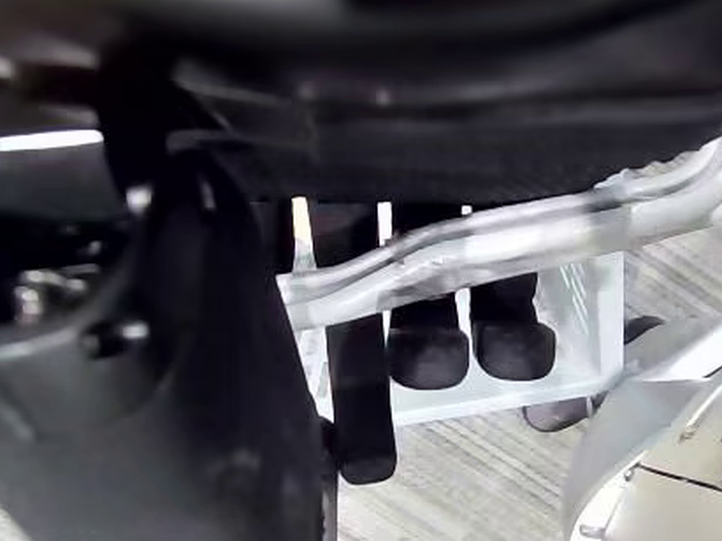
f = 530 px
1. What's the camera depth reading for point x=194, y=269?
Looks like 2.0 in.
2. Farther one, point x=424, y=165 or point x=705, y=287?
That would be point x=705, y=287.
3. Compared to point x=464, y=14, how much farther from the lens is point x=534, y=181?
My estimate is 0.9 in.
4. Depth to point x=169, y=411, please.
Estimated at 2.0 in.
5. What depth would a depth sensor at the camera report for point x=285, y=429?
Its depth is about 2.6 in.
